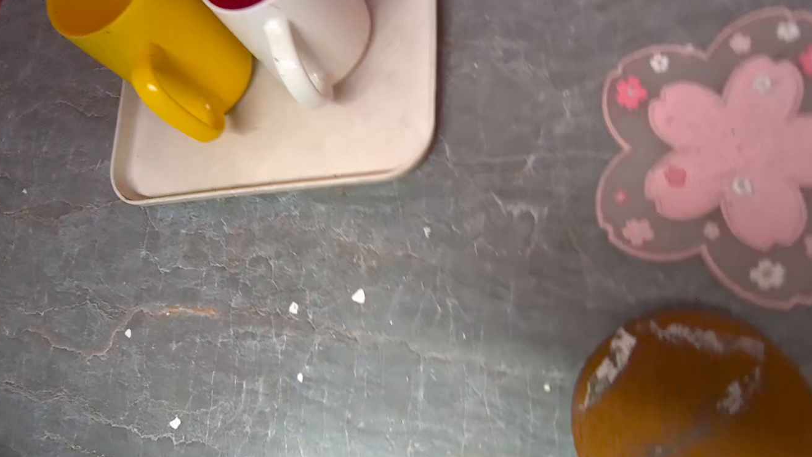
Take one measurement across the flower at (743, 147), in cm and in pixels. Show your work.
True size ≈ 9.4 cm
Edges: (680, 220), (803, 81)
Apparent size = sqrt((803 - 680)^2 + (220 - 81)^2) = 186 px
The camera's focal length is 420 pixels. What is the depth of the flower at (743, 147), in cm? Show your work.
Distance = focal length * true size / apparent size = 420 * 9.4 / 186 = 21.2 cm
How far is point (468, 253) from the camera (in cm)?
25.7
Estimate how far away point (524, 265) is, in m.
0.247
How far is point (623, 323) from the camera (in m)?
0.227
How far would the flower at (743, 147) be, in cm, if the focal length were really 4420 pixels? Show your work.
Distance = focal length * true size / apparent size = 4420 * 9.4 / 186 = 223.4 cm
